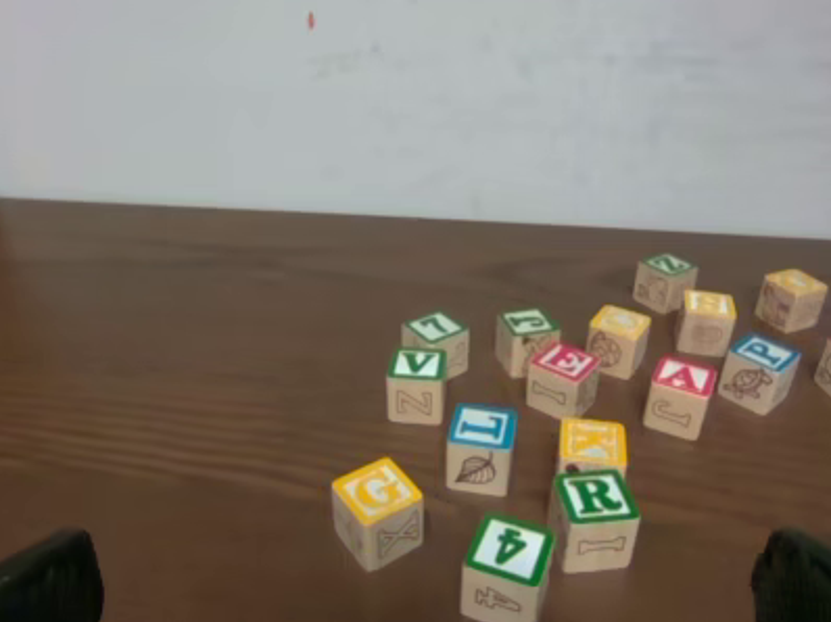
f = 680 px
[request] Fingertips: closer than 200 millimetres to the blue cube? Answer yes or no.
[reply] no
